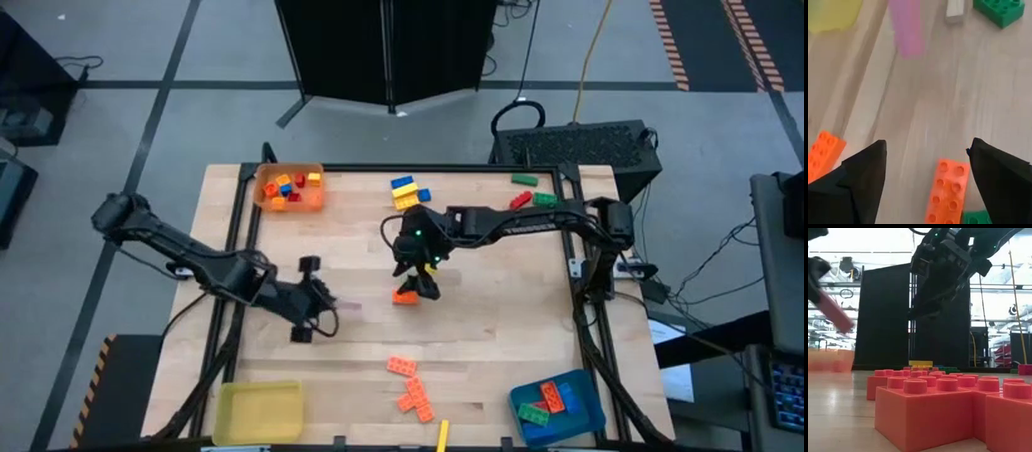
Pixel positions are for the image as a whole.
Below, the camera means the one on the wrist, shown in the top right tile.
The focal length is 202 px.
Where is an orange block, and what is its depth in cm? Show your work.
Pixel: (948, 190)
Edges: (930, 190), (964, 196)
Apparent span = sqrt((964 - 930)**2 + (196 - 190)**2) = 35 px
Actual span ~ 3.2 cm
Depth = focal length * actual span / apparent span = 202 * 3.2 / 35 = 18.5 cm
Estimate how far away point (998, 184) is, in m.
0.08
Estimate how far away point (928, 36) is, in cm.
29.6
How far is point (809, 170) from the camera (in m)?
0.25
